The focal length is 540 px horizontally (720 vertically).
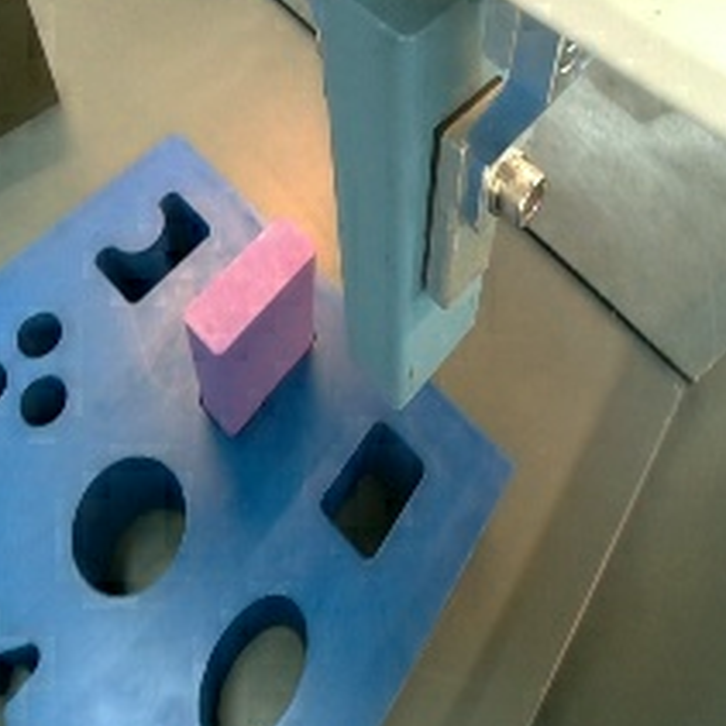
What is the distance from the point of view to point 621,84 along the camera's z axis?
0.335 meters

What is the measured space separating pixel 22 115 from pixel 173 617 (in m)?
0.290

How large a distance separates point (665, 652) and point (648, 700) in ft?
0.056

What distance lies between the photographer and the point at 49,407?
0.804ft

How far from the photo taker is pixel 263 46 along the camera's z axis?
0.414 meters

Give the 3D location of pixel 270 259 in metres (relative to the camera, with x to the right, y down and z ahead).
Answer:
(-0.036, -0.030, 0.210)

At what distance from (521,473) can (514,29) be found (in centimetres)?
23.1

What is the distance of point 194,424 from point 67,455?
5.1cm

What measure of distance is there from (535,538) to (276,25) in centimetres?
34.7

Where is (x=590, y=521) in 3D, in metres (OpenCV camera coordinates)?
(0.123, 0.064, 0.291)

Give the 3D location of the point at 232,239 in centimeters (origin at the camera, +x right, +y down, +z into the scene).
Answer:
(-6.7, -4.8, 27.5)

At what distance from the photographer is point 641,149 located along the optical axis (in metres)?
0.332

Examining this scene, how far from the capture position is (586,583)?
0.910 ft

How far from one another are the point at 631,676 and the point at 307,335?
0.174 meters

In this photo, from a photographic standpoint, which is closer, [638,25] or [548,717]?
[638,25]

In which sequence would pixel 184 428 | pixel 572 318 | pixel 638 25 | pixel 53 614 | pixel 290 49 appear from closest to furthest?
pixel 638 25
pixel 53 614
pixel 184 428
pixel 572 318
pixel 290 49

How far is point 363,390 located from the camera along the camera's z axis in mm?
250

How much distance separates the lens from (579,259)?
1.156 feet

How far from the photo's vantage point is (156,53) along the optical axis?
39.8cm

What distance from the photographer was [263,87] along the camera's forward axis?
15.56 inches

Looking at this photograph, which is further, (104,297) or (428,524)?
(104,297)

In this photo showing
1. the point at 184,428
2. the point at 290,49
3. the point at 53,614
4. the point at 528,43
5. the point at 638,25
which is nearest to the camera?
the point at 638,25
